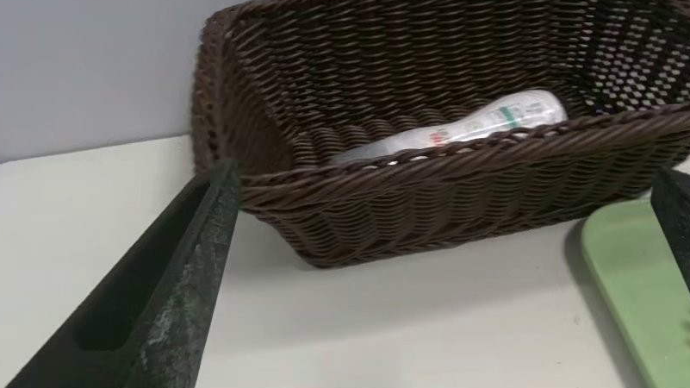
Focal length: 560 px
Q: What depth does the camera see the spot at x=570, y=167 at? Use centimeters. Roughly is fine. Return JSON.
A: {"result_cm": 28}
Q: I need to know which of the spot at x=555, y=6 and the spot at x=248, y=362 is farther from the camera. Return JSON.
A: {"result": "spot at x=555, y=6"}
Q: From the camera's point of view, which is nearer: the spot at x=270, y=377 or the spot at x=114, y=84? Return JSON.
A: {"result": "spot at x=270, y=377"}
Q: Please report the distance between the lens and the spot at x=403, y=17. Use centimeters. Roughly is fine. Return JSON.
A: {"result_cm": 39}
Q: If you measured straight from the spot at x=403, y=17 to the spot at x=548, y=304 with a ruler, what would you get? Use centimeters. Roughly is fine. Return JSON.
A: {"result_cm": 22}
